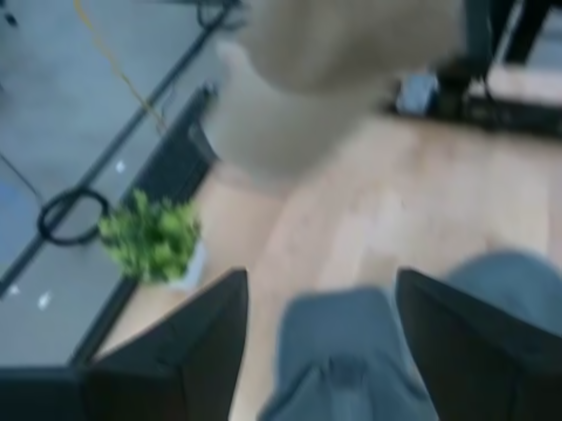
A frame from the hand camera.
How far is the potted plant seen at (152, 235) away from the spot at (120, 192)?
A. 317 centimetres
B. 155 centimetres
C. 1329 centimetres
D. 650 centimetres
B
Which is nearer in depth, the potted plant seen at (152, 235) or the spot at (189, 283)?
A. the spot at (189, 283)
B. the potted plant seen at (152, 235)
B
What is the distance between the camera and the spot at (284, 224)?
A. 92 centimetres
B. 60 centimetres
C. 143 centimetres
B
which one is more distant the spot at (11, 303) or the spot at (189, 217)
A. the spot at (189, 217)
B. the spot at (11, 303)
B
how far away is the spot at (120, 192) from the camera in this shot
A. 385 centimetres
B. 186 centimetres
B
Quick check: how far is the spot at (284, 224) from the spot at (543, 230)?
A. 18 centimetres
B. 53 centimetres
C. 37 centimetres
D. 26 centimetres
C
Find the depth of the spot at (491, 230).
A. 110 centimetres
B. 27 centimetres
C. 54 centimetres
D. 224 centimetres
C
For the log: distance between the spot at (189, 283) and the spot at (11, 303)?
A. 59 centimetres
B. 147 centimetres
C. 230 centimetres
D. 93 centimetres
B
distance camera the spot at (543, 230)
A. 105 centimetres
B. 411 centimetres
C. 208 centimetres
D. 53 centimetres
D
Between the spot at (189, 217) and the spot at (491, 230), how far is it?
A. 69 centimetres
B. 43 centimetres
B
